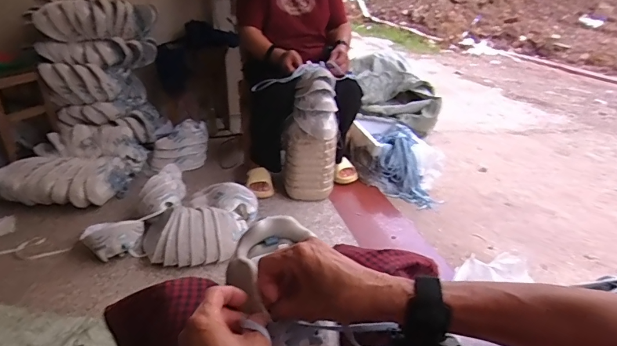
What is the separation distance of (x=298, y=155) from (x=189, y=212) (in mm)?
428

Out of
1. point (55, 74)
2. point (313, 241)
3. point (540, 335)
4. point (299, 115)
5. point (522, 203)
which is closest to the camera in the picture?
point (540, 335)

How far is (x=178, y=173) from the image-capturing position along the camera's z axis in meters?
1.412

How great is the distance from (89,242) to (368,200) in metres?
0.920

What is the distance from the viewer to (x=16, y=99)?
5.552 ft

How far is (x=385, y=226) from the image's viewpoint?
131.8cm

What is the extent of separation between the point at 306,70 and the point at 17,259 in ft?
3.414

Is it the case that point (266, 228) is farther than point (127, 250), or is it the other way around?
point (127, 250)

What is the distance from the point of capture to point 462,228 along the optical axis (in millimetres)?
1430

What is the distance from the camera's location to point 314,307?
388 millimetres

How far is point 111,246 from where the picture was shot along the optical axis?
1119mm

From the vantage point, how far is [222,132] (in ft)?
6.378

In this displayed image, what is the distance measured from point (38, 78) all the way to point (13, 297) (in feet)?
2.935

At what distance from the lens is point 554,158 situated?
2134 millimetres

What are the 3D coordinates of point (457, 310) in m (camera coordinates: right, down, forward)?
(0.130, 0.120, 0.357)

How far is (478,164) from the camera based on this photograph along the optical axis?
6.529 feet

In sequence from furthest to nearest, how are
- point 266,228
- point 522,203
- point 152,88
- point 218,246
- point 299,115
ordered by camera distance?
point 152,88
point 522,203
point 299,115
point 218,246
point 266,228

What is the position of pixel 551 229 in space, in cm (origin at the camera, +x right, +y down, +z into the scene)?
(88.5, 20.7, 150.1)

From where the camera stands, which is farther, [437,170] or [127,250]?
[437,170]

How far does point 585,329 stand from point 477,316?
75 millimetres

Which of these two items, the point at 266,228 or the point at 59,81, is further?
the point at 59,81

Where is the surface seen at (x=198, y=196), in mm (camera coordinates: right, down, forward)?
(-374, 80, 1332)

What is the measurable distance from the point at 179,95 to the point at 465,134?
5.371 ft
